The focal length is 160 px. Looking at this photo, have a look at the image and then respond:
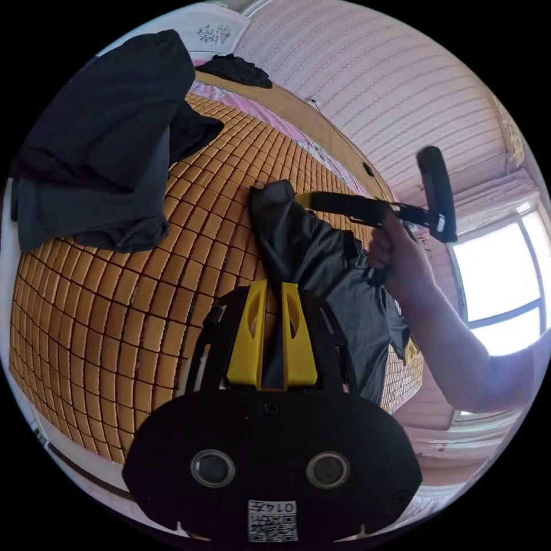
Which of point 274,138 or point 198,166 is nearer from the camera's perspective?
point 198,166

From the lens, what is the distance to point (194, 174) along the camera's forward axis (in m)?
0.21

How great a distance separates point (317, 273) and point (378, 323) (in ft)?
0.96

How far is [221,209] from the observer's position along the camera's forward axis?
0.733 ft

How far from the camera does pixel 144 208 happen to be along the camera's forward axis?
134 mm

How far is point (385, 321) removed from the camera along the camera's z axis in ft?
1.46

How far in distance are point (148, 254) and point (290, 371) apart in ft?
0.65

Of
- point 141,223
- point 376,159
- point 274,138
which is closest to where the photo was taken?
point 141,223

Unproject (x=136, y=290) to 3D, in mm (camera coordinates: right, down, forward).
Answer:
(-158, 10, 140)

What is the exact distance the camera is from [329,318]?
8.9cm

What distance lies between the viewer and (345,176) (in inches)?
22.63

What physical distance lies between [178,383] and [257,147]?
1.548 ft

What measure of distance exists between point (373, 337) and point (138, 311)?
494mm

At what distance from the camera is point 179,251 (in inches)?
7.04

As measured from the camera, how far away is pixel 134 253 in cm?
14.5

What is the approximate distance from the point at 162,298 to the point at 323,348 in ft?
0.57

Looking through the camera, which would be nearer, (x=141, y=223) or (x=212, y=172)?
(x=141, y=223)

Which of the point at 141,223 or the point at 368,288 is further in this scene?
the point at 368,288

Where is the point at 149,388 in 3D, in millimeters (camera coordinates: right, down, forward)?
(-142, 118, 121)

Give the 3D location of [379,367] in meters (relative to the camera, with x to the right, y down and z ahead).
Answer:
(0.294, 0.248, 0.373)

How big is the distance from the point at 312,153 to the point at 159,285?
0.62 m

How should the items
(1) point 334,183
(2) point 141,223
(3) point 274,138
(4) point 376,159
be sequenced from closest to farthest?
(2) point 141,223 < (3) point 274,138 < (1) point 334,183 < (4) point 376,159

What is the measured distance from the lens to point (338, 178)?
1.697ft
